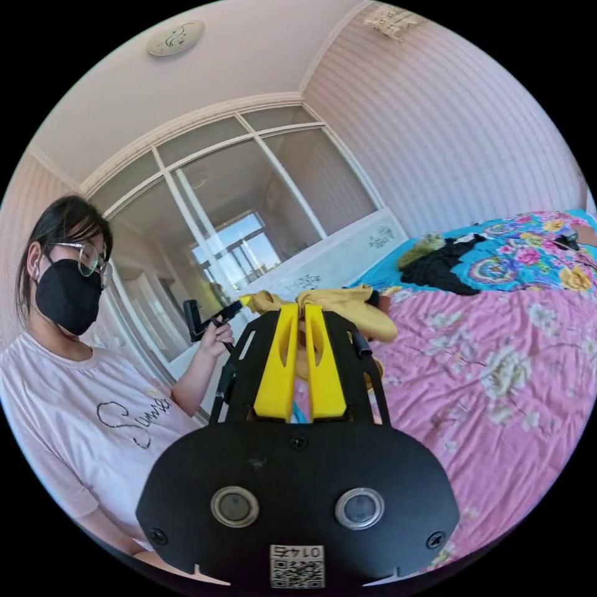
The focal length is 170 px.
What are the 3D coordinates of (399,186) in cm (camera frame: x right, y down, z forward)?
(103.7, -125.5, 140.4)

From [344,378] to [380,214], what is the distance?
2051 millimetres

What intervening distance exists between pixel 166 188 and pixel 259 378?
1.881m

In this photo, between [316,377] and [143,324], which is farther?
[143,324]

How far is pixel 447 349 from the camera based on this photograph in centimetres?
44.5

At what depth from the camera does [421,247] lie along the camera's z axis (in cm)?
110.0

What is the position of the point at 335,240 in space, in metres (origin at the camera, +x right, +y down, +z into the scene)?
(0.310, -0.586, 1.476)

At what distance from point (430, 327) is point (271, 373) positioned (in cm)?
71.9

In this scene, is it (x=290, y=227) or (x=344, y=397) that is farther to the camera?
(x=290, y=227)

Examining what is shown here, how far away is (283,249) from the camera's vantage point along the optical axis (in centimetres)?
150.1

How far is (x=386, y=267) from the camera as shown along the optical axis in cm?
139.2

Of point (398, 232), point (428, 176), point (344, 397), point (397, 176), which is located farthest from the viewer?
point (398, 232)

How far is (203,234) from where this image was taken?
122.6 centimetres

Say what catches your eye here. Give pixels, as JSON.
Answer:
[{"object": "open pink floral bedspread", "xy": [497, 373]}]

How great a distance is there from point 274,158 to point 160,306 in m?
1.710

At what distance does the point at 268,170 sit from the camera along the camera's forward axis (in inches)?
52.93

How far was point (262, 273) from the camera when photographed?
1.448 metres

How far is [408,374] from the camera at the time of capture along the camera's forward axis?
47.2 centimetres
